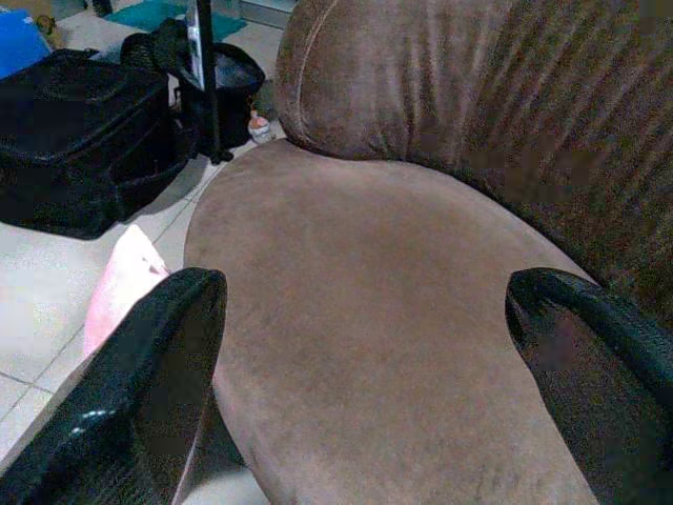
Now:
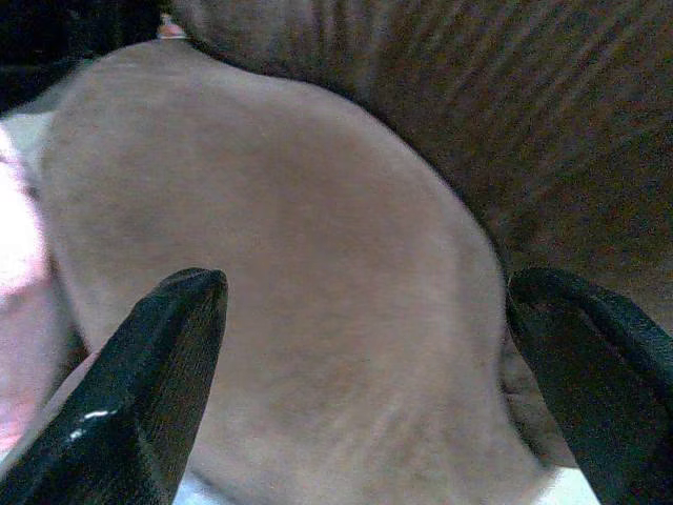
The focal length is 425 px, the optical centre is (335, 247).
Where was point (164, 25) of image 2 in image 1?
[252, 119]
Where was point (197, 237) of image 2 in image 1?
[332, 330]
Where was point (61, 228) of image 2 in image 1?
hidden
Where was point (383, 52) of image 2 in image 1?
[472, 125]
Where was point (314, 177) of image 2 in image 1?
[427, 257]
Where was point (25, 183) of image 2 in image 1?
hidden
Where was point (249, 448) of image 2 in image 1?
out of view
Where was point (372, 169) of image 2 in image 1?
[479, 240]
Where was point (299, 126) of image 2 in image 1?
[402, 207]
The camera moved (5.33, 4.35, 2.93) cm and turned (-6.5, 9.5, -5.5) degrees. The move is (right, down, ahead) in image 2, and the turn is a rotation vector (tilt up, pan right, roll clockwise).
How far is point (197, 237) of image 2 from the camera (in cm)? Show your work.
Match in image 1: (332, 330)
Lens distortion: small
With the camera's turn undone = (332, 330) rotated by (6.5, -9.5, 5.5) degrees = (256, 278)
Parallax in x = 256 − 197 = 59 px
Pixels from centre = 256 − 335 = -79 px
Depth = (focal length × move right − pixels from centre × move ahead) ÷ parallax = (425 × 5.33 − (-79) × 2.93) ÷ 59 = (2265.25 − (-231.47)) ÷ 59 = 2496.72 ÷ 59 = 42.3 cm
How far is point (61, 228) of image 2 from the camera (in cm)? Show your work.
Match in image 1: hidden, so can't triangulate
Estimated depth ≈ 42.8 cm
